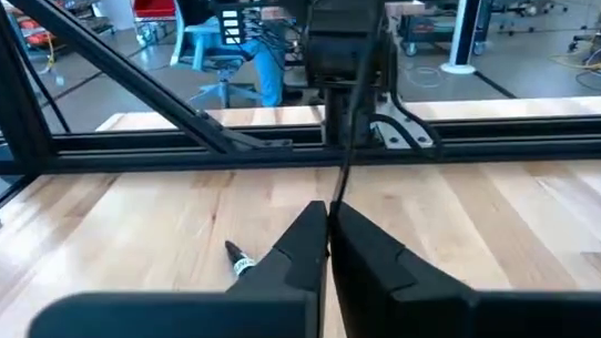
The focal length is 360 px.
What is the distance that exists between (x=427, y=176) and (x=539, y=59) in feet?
11.575

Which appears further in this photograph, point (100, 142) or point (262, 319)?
point (100, 142)

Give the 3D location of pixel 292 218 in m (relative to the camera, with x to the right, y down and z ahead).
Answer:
(-0.008, 0.046, 0.333)

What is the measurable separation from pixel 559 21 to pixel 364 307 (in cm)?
477.8

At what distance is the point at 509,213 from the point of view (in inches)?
12.70

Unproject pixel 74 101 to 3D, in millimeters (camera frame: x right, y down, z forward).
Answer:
(-1734, -520, 2698)

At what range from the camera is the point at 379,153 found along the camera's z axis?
0.402m

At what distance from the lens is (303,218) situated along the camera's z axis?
0.092 m

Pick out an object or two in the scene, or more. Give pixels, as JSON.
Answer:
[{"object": "blue stool", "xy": [202, 45]}]

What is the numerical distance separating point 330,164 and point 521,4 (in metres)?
4.378

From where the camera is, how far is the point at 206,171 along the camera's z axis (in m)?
0.417

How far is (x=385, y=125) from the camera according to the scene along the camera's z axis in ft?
1.353

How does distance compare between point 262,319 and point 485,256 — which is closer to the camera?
point 262,319

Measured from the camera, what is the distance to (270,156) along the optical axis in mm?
407

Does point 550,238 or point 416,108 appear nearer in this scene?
point 550,238

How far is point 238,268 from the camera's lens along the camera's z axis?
0.274m

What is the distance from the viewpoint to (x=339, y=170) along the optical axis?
404 millimetres

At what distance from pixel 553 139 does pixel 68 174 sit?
56.1 cm
